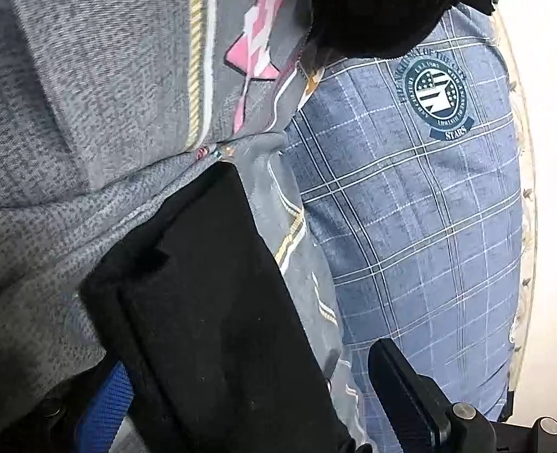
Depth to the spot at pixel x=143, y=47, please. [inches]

2.7 in

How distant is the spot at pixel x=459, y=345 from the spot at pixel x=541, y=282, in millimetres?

536 mm

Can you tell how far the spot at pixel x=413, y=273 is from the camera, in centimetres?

55.6 cm

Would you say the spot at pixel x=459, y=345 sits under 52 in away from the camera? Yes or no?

Yes

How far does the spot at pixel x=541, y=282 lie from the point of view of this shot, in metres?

0.860 m

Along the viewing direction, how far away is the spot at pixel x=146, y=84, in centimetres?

7.9 cm

